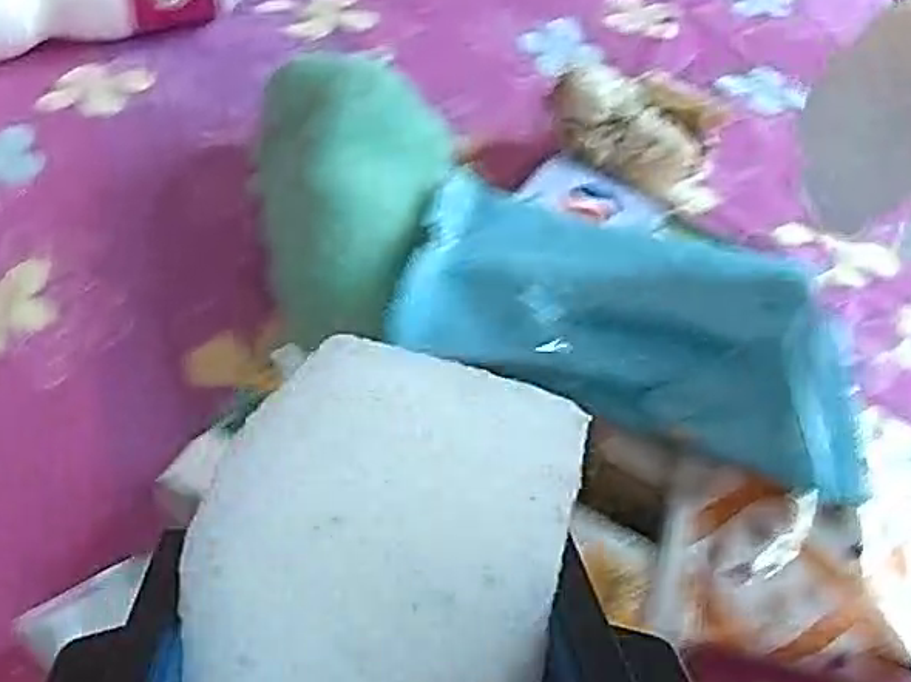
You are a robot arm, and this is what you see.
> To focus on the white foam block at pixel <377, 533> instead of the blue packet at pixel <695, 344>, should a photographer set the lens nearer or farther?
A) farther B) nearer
B) nearer
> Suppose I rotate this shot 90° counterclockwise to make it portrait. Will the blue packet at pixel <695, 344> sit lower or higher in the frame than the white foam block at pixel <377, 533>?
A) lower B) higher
B) higher
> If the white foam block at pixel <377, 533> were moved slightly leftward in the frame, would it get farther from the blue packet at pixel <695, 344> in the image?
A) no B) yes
B) yes
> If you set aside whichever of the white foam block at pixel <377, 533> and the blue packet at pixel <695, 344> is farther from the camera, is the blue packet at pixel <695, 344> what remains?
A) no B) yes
A) no
